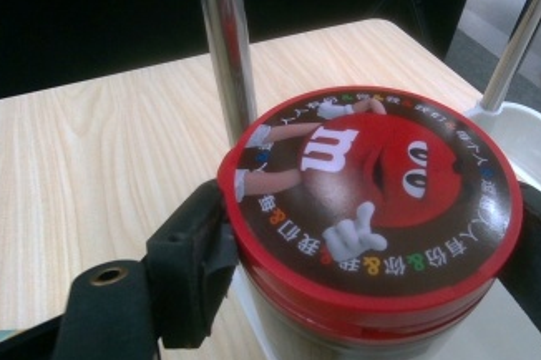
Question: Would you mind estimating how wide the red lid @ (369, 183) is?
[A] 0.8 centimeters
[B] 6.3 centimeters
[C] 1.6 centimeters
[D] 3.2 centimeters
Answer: B

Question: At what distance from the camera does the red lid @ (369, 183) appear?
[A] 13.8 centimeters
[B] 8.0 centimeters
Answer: B

